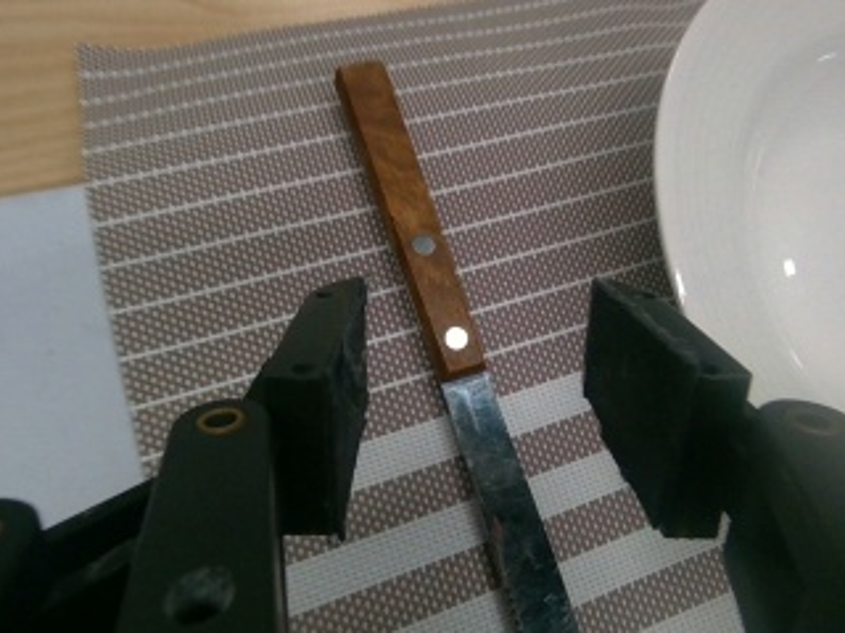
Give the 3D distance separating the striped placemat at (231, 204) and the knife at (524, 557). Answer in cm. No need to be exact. Roughly 13cm in a straight line.
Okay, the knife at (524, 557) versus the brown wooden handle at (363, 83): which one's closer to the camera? It looks like the knife is nearer.
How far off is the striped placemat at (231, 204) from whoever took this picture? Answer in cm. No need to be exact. I'd say 17cm.
